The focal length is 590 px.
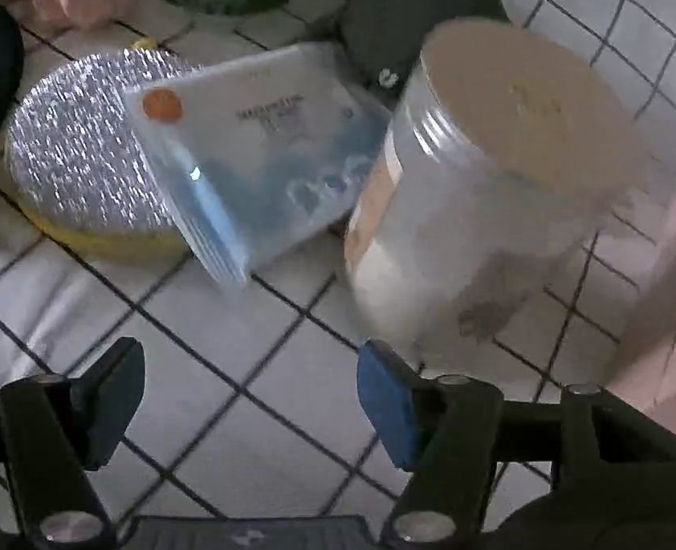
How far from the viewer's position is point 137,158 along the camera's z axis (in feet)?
0.700

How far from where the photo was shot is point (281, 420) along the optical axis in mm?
195

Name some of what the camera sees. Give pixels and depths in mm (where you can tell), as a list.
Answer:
- clear jar (482, 183)
- blue-and-white packet (265, 159): 215 mm

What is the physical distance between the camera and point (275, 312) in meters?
0.215

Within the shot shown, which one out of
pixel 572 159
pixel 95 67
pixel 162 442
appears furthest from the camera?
pixel 95 67

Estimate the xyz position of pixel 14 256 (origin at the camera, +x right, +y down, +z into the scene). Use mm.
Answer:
(-119, -5, 196)

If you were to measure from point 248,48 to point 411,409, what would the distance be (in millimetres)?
246

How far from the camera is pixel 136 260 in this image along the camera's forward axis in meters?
0.211

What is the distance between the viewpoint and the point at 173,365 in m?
0.194

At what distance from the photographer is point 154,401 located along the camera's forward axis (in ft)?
0.609

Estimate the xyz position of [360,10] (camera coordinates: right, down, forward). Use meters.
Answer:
(0.014, -0.125, 0.264)

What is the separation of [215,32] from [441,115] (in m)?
0.193

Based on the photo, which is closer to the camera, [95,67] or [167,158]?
[167,158]

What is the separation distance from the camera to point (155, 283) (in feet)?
0.683

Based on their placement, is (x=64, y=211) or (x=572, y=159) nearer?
(x=572, y=159)

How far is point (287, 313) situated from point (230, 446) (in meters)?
0.054

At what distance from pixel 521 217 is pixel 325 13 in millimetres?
227

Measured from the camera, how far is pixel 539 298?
0.827ft
